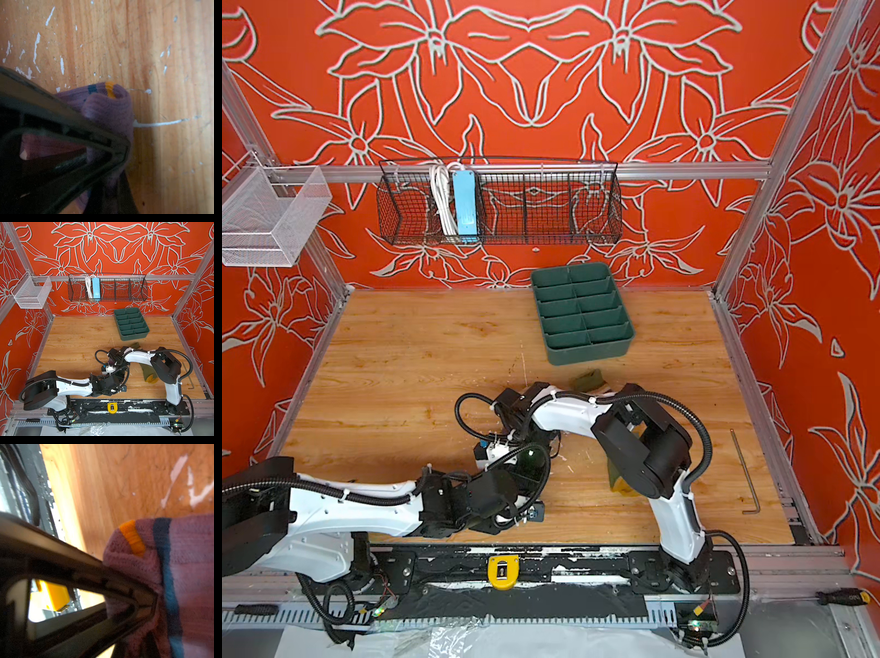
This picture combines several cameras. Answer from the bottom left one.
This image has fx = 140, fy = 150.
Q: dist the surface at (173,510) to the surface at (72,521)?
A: 88 millimetres
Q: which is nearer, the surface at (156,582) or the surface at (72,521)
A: the surface at (156,582)
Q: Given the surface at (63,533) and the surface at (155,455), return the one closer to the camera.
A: the surface at (155,455)
